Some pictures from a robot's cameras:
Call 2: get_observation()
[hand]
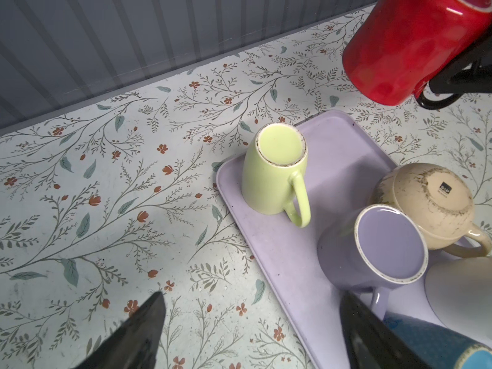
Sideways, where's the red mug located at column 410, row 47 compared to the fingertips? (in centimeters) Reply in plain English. Compared with the fingertips, the red mug located at column 410, row 47 sits off to the side by 13.8cm to the right.
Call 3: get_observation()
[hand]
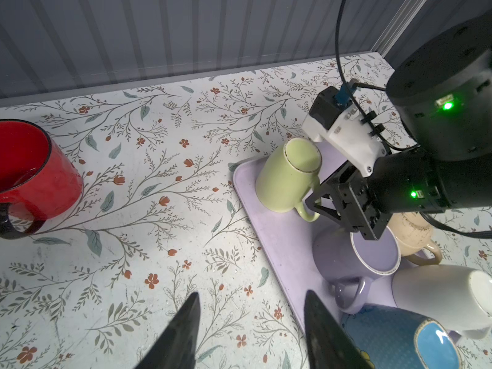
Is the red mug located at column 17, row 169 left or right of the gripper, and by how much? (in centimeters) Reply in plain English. To be in line with the red mug located at column 17, row 169, the fingertips should slide 30.7cm to the left.
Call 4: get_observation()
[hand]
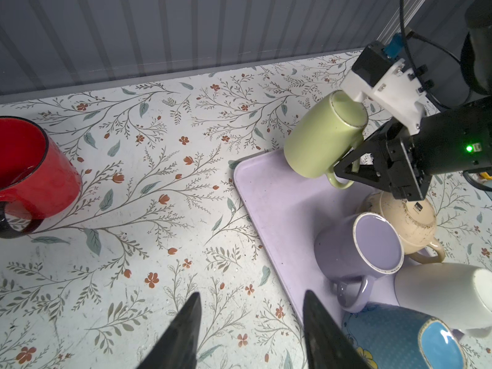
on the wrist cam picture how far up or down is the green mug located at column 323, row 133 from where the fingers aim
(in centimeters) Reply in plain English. In the gripper frame, the vertical correction needed to align with the green mug located at column 323, row 133 is 2.3cm up.
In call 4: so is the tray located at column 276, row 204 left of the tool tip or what no
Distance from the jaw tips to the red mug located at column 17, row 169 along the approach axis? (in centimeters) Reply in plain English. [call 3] In the gripper's forward direction, the gap from the tips to the red mug located at column 17, row 169 measures 19.5cm.
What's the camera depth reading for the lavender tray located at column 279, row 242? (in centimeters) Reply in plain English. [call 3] Looking through the camera, the lavender tray located at column 279, row 242 is about 32.9cm away.
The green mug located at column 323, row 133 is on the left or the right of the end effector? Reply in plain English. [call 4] To bring the tool in line with the green mug located at column 323, row 133, nudge it right.
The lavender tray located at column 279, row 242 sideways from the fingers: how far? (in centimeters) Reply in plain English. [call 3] With respect to the gripper tips, the lateral displacement of the lavender tray located at column 279, row 242 is 4.6cm to the right.
